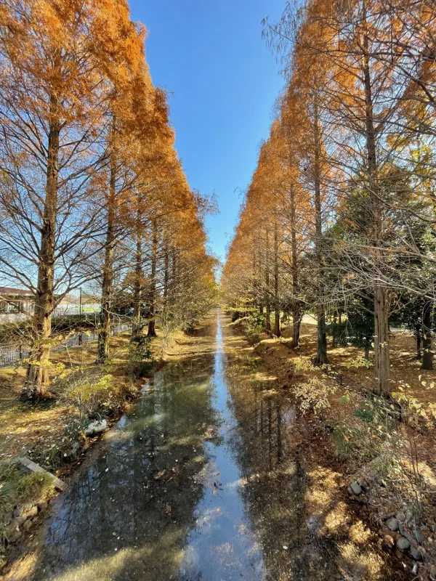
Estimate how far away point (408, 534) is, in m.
2.721
